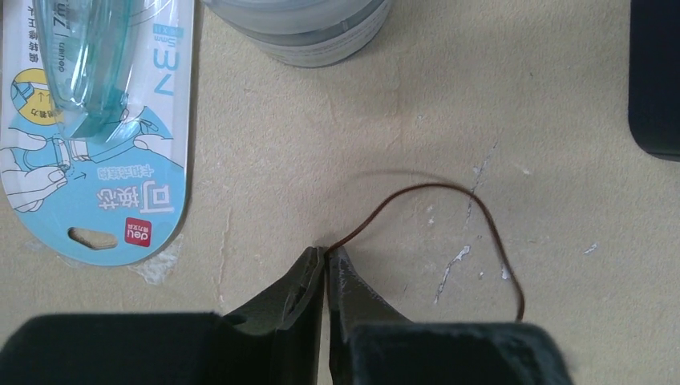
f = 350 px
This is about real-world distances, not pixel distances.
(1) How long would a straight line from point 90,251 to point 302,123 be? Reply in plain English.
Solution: The straight-line distance between point 90,251 and point 302,123 is 11.2 cm.
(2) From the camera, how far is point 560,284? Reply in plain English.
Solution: The distance from the camera to point 560,284 is 15.2 cm.
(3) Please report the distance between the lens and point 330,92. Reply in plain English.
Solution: Point 330,92 appears at a camera distance of 13.9 cm.
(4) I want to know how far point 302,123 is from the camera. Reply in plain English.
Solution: The distance from the camera to point 302,123 is 14.2 cm.
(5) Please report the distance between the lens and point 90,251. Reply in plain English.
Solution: In camera coordinates, point 90,251 has a depth of 15.3 cm.
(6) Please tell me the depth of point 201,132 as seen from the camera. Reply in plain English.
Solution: From the lens, point 201,132 is about 14.4 cm away.
